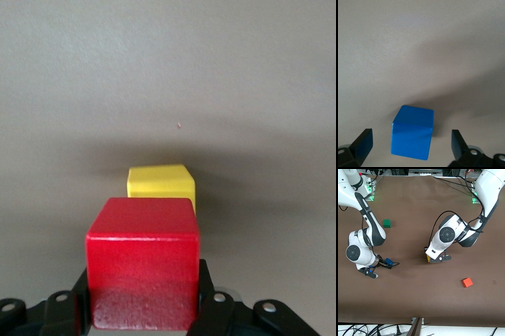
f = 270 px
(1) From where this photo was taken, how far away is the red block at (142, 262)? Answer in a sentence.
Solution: The red block at (142, 262) sits 12.1 centimeters from the camera.
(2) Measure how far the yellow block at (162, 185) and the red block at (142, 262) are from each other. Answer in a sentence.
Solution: From the yellow block at (162, 185) to the red block at (142, 262) it is 8.0 centimeters.
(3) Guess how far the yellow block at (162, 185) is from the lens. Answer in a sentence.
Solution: Relative to the camera, the yellow block at (162, 185) sits at a depth of 19.4 centimeters.
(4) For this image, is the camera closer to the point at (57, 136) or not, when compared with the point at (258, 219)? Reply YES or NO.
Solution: YES
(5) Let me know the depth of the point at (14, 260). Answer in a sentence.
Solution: The point at (14, 260) is at a depth of 25.0 centimeters.
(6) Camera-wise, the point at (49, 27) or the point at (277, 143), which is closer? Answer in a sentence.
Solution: Comparing how far the point at (49, 27) and the point at (277, 143) are from the camera, the nearer is the point at (49, 27).
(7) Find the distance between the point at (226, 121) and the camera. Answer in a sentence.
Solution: The range from the camera to the point at (226, 121) is 23.9 centimeters.
